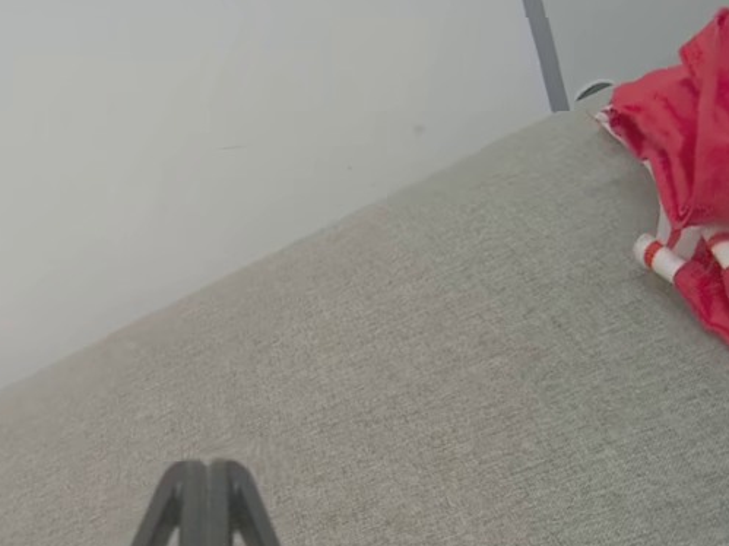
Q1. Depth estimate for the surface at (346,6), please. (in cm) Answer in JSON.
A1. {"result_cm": 58.4}

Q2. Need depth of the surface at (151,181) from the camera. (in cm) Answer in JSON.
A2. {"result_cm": 60.1}

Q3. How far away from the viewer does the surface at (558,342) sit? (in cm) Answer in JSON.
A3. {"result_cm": 26.5}

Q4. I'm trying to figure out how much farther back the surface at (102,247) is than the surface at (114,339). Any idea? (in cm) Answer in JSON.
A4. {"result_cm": 19.4}

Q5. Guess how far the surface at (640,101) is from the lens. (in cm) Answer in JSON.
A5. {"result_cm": 30.2}

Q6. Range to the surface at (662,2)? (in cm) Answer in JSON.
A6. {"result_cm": 67.0}

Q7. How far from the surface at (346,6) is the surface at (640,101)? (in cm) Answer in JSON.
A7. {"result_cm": 33.6}

